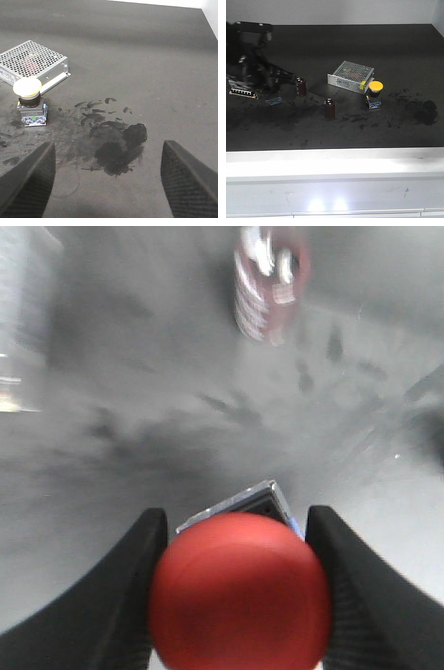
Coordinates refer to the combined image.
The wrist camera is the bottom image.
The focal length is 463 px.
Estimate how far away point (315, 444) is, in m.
0.24
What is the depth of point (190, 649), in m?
0.09
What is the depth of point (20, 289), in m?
0.22
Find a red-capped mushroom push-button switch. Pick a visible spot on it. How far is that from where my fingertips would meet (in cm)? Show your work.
Where the fingertips would meet: at (239, 539), depth: about 12.0 cm
Red-capped mushroom push-button switch: at (239, 595), depth: about 8.9 cm
Forward = object depth - fingertip depth = 8.9 - 12.0 = -3.1 cm
Right of the fingertips: about 0.0 cm
Down from the fingertips: about 0.3 cm
Total distance = sqrt(forward^2 + right^2 + down^2) = sqrt((-3.1)^2 + 0.0^2 + 0.3^2) = 3.1 cm
